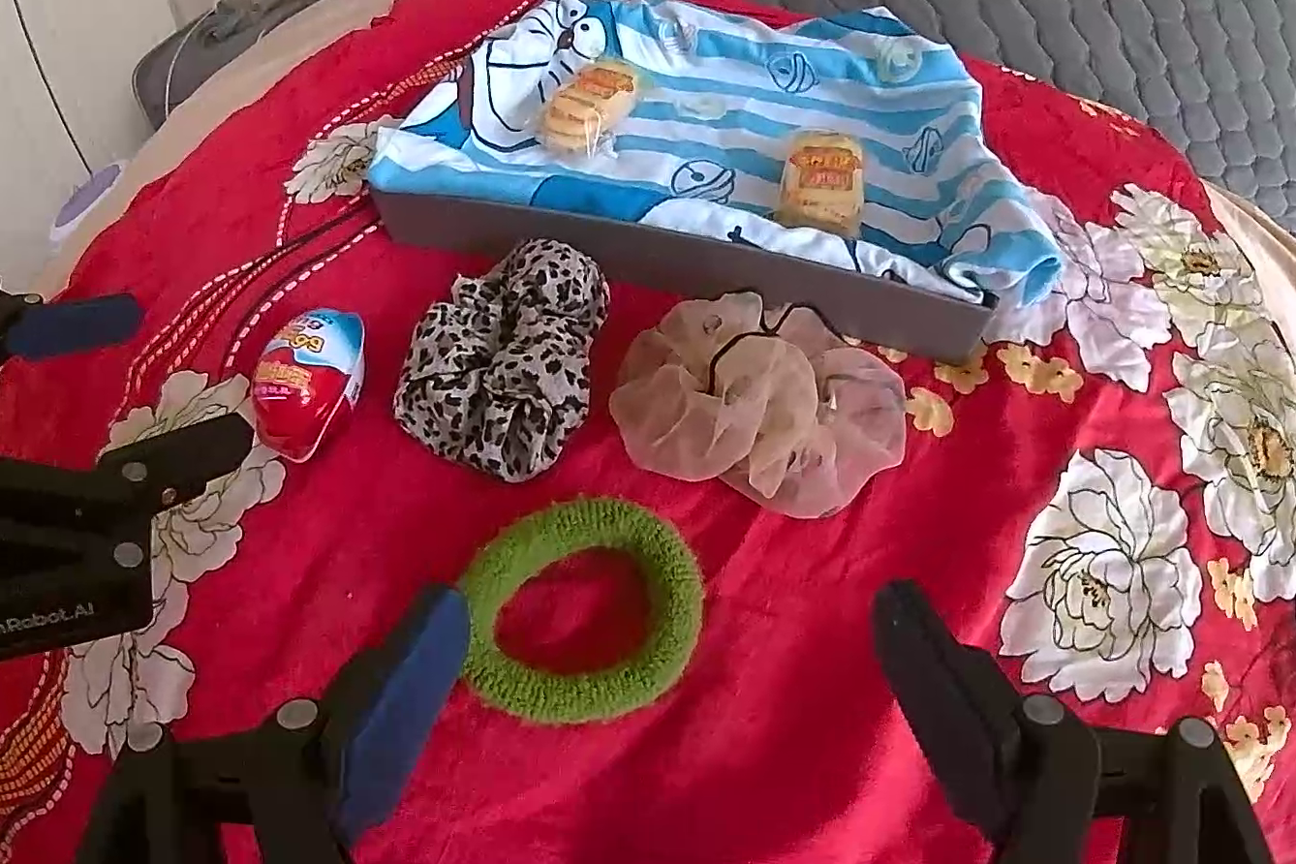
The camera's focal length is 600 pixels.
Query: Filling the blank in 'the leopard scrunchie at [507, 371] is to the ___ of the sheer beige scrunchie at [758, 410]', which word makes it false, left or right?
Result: right
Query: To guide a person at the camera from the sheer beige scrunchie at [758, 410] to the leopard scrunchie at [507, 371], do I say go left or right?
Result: left
